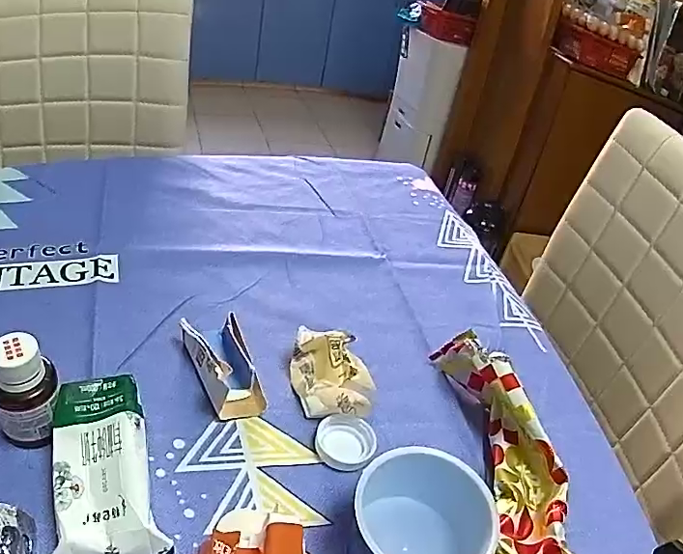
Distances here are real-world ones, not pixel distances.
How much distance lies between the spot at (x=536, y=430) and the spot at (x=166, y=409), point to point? I get 250 mm.
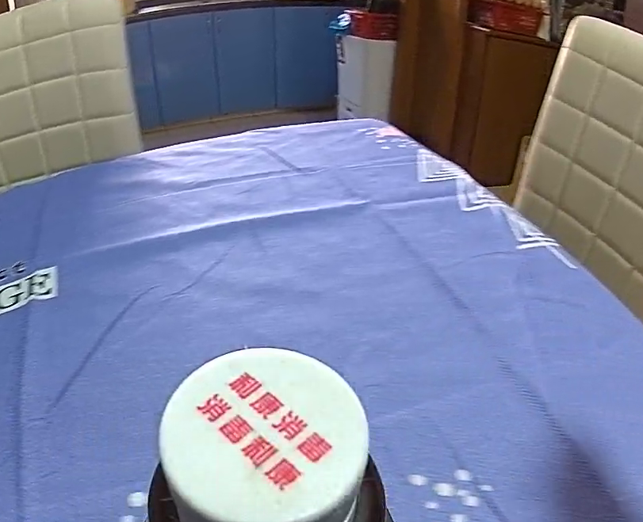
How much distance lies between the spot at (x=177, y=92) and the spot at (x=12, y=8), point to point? I get 1598 mm.
